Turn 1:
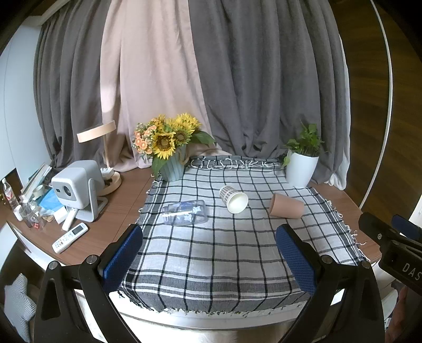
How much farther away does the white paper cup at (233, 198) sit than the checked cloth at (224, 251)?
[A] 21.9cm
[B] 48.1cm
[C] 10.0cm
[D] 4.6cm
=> C
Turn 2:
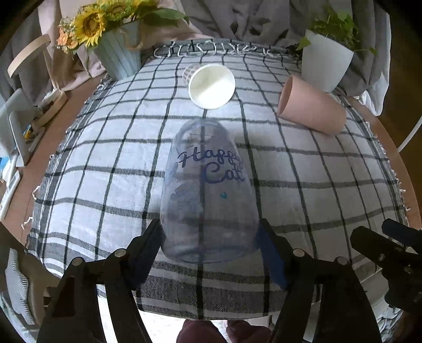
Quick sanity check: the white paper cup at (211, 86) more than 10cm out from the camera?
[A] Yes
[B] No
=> A
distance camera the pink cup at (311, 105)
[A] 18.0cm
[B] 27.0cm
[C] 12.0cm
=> A
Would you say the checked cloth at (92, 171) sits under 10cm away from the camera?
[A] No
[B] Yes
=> A
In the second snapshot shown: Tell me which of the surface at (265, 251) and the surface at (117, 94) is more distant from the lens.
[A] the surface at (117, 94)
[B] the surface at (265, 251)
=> A
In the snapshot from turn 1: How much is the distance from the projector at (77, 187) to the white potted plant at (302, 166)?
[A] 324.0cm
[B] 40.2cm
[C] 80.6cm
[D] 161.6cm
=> C
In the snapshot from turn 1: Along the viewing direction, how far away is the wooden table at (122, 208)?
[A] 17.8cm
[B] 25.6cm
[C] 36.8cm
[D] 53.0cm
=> D
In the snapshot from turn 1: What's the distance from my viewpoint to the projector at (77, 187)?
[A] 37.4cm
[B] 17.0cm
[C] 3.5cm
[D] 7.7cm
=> A
